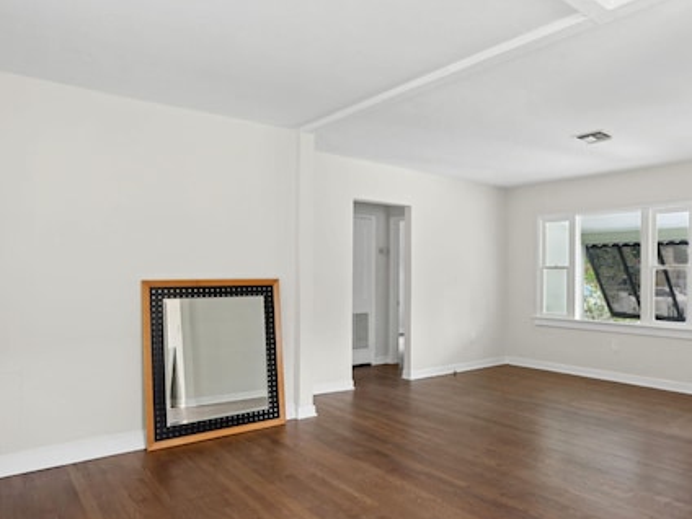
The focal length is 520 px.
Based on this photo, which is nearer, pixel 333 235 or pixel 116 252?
pixel 116 252

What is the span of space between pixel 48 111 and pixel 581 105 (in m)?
3.79

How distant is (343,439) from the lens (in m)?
4.09

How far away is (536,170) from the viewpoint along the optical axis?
242 inches

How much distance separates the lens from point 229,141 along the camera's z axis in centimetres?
455

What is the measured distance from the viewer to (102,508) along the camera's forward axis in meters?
3.04

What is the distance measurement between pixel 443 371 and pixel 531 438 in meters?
2.70

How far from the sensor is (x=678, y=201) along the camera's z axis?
18.1 feet

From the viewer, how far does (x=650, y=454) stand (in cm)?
354

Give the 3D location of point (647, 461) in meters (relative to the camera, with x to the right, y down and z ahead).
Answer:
(2.13, 1.42, 3.42)

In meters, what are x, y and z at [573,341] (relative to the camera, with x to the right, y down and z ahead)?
(3.01, 1.09, 6.54)

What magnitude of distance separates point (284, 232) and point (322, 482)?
2.30 meters

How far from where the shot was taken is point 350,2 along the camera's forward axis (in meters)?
2.52

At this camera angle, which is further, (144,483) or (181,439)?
(181,439)

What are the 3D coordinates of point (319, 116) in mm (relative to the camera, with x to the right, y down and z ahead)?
(-208, -1195, 4423)

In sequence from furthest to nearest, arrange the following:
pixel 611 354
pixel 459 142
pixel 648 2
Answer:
pixel 611 354 > pixel 459 142 > pixel 648 2

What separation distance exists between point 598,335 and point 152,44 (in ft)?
18.9

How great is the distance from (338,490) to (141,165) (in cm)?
278

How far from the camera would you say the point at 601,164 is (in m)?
5.65

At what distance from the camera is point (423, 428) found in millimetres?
4334

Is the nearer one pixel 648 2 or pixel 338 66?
pixel 648 2

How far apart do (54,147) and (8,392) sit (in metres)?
1.66

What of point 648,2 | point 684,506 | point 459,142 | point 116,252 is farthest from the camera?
point 459,142
